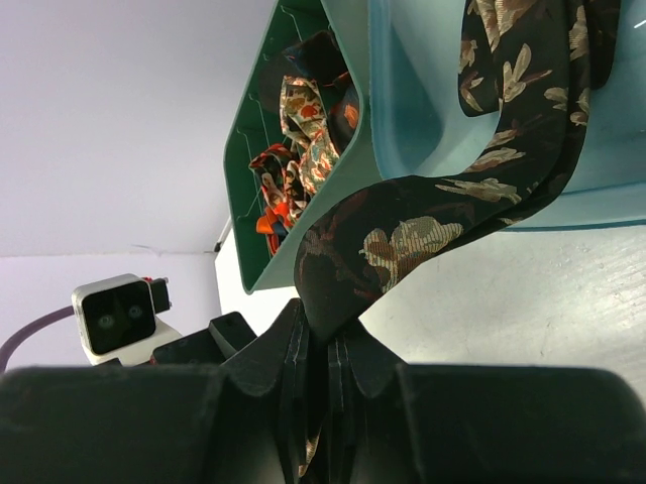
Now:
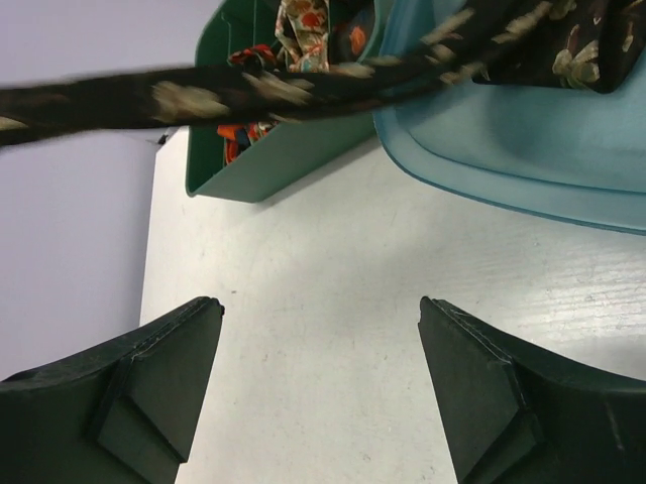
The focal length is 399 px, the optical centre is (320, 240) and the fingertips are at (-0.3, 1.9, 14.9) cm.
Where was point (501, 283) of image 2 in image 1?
[565, 300]
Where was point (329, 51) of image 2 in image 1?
[330, 133]
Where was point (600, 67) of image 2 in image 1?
[591, 64]
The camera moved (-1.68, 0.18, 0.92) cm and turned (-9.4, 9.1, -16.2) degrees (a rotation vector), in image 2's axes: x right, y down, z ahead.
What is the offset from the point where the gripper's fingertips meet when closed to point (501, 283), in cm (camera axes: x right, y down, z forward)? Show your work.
In image 1: (565, 300)
Lens distortion: small
Corrected for the turn = (565, 300) rotated by (9.4, -9.1, 16.2) degrees = (467, 284)
Shift in x = 467 - 501 = -34 px
Pixels from centre = 467 - 320 = 147 px
Depth = (focal length × move right - pixels from centre × move ahead) / shift = (399 × (-1.68) - 147 × 0.92) / (-34) = (-670.32 - 135.24) / (-34) = -805.56 / (-34) = 23.7 cm
Right of the camera = (x - centre x) × depth / focal length = (501 - 320) × 23.7 / 399 = 10.8 cm
Down from the camera = (y - centre y) × depth / focal length = (283 - 240) × 23.7 / 399 = 2.6 cm
From the fingertips = (right, down, depth) - fingertips = (10.8, 2.6, 23.7) - (-0.3, 1.9, 14.9) = (11.1, 0.7, 8.8) cm
Would the fingertips close on that exact spot? no
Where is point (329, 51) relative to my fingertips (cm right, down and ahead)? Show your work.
In image 1: (330, 133)
Lens distortion: small
Corrected for the turn = (330, 133) rotated by (9.4, -9.1, 16.2) degrees = (307, 58)
Shift in x = 307 - 329 = -22 px
Pixels from centre = 307 - 320 = -13 px
Depth = (focal length × move right - pixels from centre × move ahead) / shift = (399 × (-1.68) - (-13) × 0.92) / (-22) = (-670.32 - (-11.96)) / (-22) = -658.36 / (-22) = 29.9 cm
Right of the camera = (x - centre x) × depth / focal length = (329 - 320) × 29.9 / 399 = 0.7 cm
Down from the camera = (y - centre y) × depth / focal length = (51 - 240) × 29.9 / 399 = -14.2 cm
From the fingertips = (right, down, depth) - fingertips = (0.7, -14.2, 29.9) - (-0.3, 1.9, 14.9) = (1.0, -16.1, 15.0) cm
Would the fingertips close on that exact spot? no
